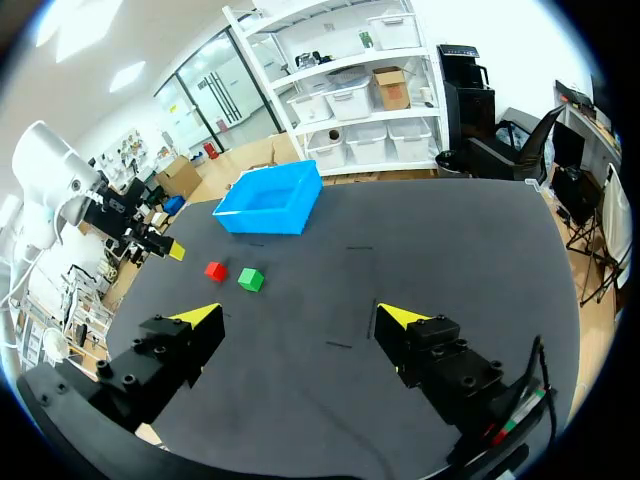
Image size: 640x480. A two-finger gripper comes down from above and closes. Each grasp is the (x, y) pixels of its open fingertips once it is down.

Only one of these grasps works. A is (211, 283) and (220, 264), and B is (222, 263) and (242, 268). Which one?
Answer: A

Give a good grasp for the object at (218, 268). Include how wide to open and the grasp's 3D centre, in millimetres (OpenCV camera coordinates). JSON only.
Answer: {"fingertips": [[207, 287], [228, 259]], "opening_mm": 80, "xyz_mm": [-194, 85, 420]}

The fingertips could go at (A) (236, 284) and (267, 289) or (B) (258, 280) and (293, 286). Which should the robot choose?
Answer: A

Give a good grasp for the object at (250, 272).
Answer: [[238, 285], [265, 286]]

